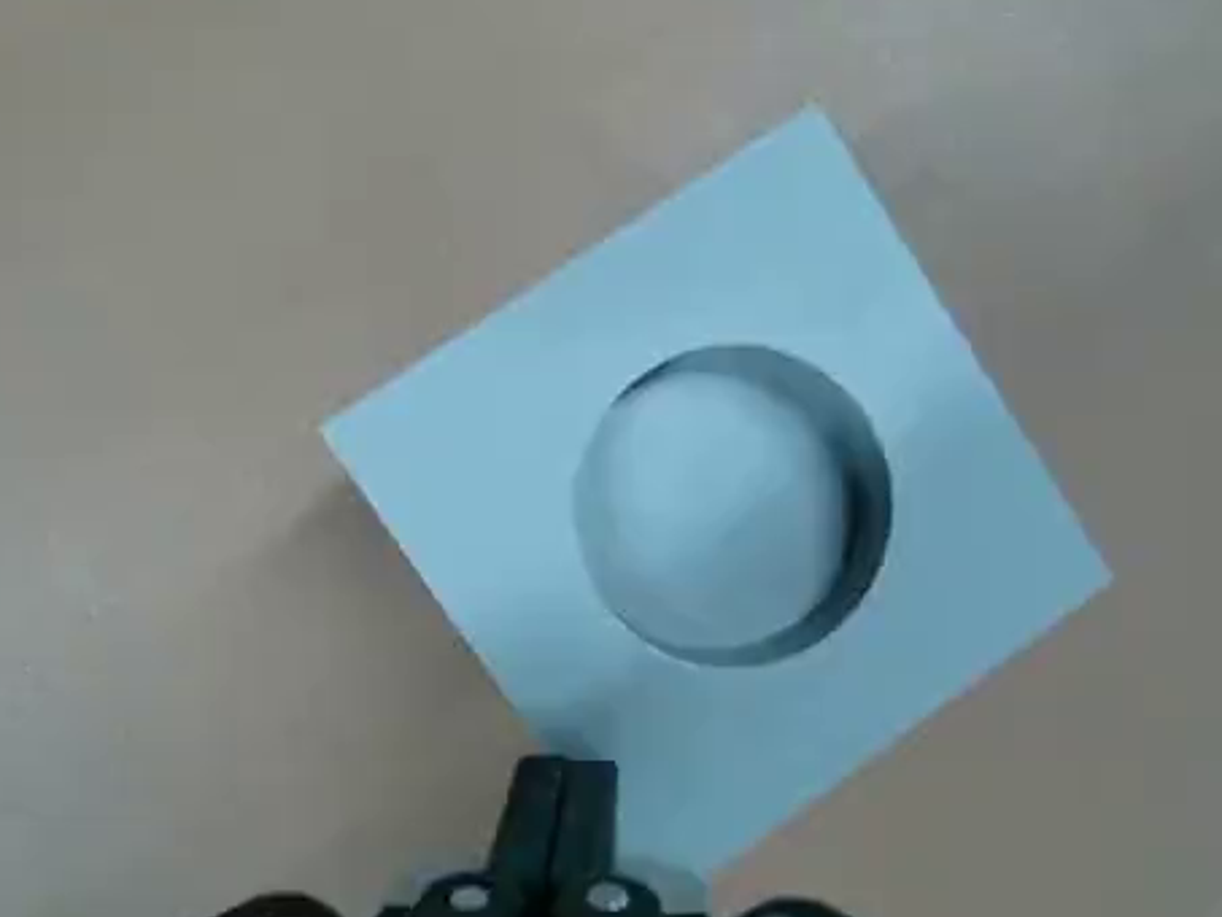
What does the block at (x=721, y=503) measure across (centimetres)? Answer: Roughly 8.9 centimetres
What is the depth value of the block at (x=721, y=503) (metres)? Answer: Roughly 0.173 metres
